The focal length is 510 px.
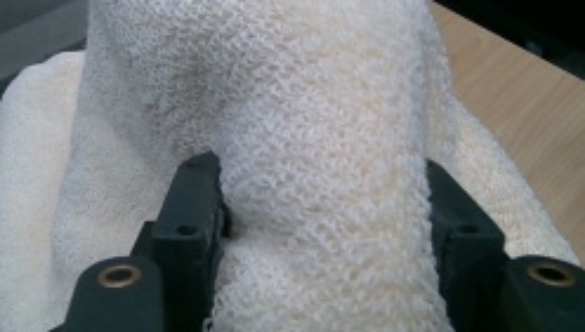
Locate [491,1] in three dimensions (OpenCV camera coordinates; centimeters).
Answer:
(49.5, -41.3, 131.4)

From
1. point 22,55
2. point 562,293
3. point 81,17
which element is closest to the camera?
point 562,293

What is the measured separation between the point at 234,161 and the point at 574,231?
1.344 ft

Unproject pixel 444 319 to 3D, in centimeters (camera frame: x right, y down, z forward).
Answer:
(2.3, 2.4, 8.1)

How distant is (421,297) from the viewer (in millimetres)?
78

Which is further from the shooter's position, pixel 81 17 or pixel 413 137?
pixel 81 17

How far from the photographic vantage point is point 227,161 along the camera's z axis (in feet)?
0.307

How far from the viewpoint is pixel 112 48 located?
0.109 meters

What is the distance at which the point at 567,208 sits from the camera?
43.7cm

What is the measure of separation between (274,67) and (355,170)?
23mm

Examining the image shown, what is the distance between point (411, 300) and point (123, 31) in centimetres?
7.1

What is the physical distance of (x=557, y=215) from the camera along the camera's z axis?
433 mm

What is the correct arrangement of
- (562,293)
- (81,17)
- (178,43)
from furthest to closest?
(81,17) > (178,43) > (562,293)

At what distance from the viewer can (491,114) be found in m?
0.502

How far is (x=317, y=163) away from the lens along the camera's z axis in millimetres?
84

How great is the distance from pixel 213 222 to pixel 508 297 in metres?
0.046

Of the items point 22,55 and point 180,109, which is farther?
point 22,55

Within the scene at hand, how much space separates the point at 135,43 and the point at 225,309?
0.053 metres

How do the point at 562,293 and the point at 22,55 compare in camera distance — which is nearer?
the point at 562,293

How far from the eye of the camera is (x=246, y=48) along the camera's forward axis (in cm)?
8.8

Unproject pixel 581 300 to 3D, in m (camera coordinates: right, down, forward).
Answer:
(0.038, 0.018, 0.070)

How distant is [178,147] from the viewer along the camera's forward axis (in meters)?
0.107

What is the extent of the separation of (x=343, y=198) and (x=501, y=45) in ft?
1.785
